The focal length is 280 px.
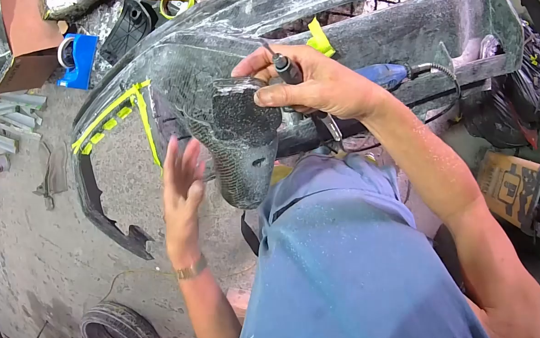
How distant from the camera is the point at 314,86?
249mm

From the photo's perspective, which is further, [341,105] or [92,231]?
[92,231]

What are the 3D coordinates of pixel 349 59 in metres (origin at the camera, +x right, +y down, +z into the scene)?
(0.138, -0.177, 0.433)

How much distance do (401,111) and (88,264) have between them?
235.0cm

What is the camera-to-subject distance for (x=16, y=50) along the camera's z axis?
0.437m

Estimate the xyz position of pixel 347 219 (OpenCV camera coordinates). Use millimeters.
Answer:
(105, 70, 366)

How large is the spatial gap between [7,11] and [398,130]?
0.961 metres

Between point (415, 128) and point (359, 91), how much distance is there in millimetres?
83

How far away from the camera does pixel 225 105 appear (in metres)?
0.268

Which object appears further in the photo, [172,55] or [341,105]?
[172,55]

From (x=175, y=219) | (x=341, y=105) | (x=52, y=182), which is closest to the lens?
(x=341, y=105)

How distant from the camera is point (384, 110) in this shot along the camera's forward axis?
267mm

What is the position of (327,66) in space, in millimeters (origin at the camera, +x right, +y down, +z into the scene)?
(56, -95, 250)

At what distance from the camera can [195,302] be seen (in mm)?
402

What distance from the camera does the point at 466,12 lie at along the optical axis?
0.424m

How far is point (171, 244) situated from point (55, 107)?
6.157 feet

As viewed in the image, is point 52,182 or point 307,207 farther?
point 52,182

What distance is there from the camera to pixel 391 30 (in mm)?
400

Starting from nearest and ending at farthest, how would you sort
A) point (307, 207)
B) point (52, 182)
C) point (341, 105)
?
1. point (341, 105)
2. point (307, 207)
3. point (52, 182)

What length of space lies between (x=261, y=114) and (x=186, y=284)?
29.2cm

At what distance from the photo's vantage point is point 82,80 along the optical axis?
626 mm

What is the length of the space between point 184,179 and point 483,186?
5.042ft

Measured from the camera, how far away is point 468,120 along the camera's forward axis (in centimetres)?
126.1
